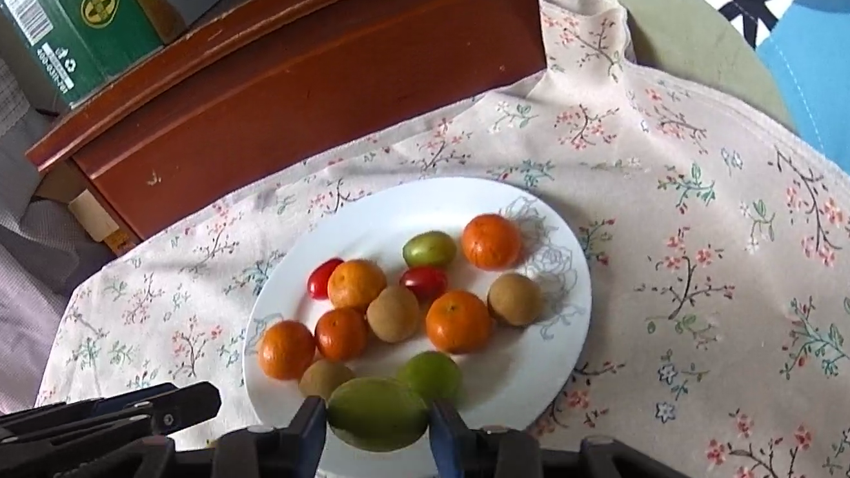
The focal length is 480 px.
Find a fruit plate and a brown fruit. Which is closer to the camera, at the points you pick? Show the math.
Fruit plate: at (512, 380), depth: about 21.6 cm
Brown fruit: at (394, 313), depth: about 25.0 cm
Comparison: 21.6 < 25.0
Answer: fruit plate
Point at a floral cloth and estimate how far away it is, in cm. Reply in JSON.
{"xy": [741, 351], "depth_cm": 17.5}
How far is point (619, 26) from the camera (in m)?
0.251
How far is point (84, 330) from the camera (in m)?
0.414
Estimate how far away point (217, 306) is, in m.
0.348
